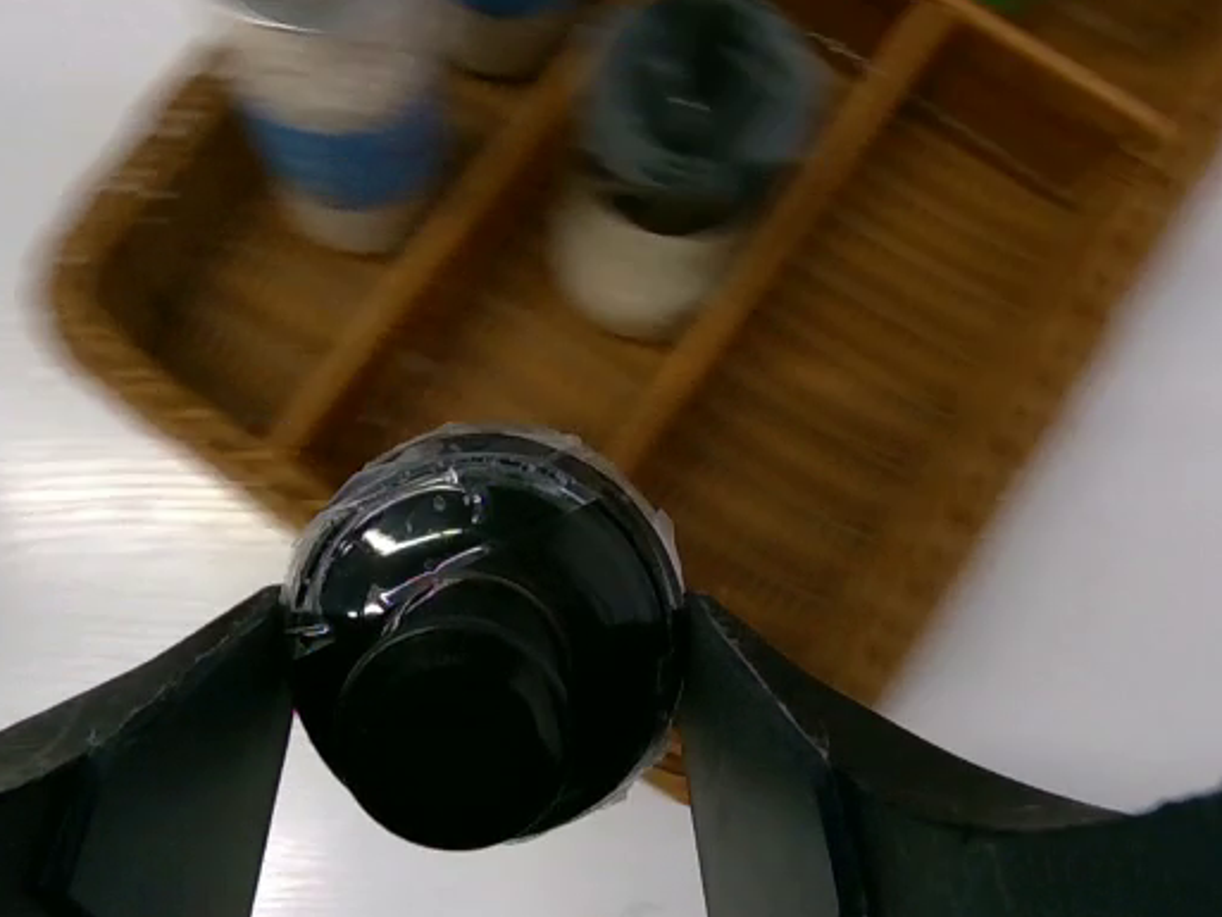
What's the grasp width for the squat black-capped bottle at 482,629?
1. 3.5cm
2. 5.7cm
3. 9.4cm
2. 5.7cm
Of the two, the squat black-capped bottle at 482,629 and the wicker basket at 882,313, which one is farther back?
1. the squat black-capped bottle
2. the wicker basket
2. the wicker basket
